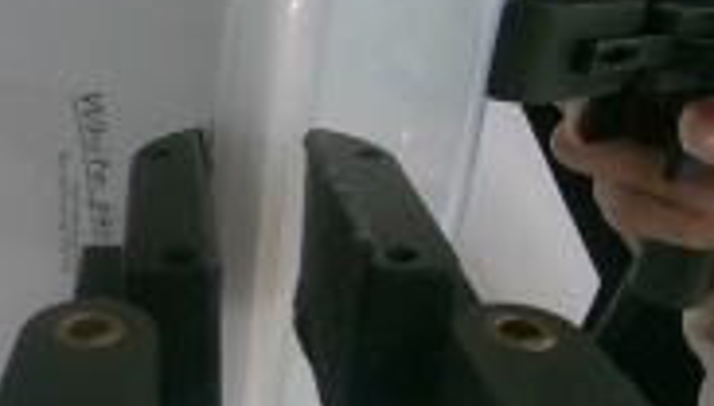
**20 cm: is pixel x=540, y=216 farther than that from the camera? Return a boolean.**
true

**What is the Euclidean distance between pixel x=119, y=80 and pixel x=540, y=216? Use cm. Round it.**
44

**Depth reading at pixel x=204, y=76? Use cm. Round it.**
13

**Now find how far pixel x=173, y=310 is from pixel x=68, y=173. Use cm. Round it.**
8

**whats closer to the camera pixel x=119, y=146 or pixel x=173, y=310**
pixel x=173, y=310

